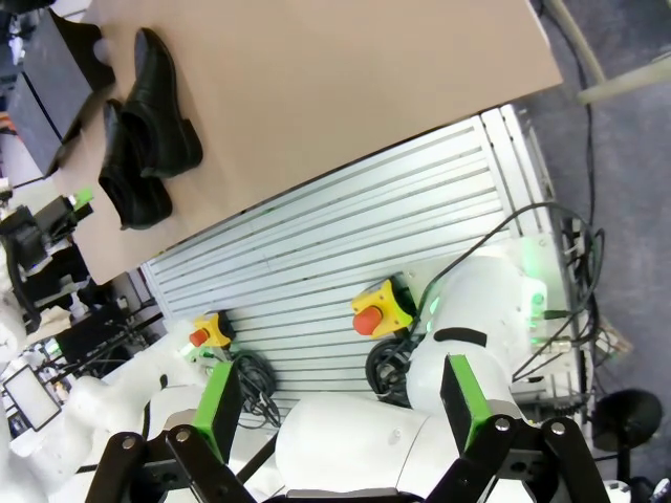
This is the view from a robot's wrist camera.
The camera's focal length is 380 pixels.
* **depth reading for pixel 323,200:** 25.7 in.
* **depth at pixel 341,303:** 28.3 in.
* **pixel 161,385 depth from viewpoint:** 34.6 in.
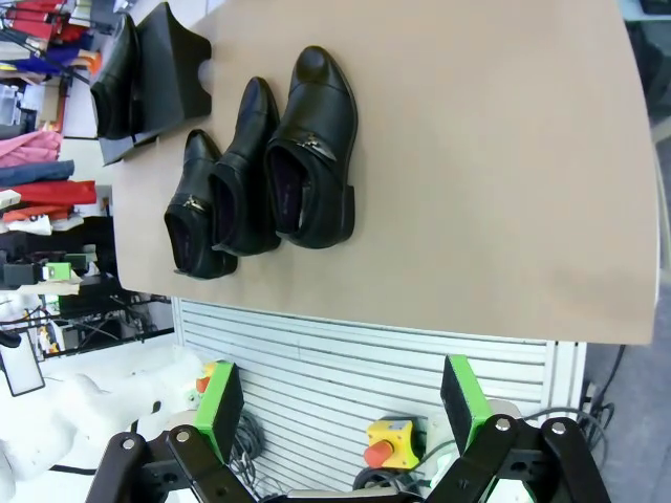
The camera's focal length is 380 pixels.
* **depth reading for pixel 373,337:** 25.5 in.
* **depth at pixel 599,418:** 36.1 in.
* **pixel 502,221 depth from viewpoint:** 14.6 in.
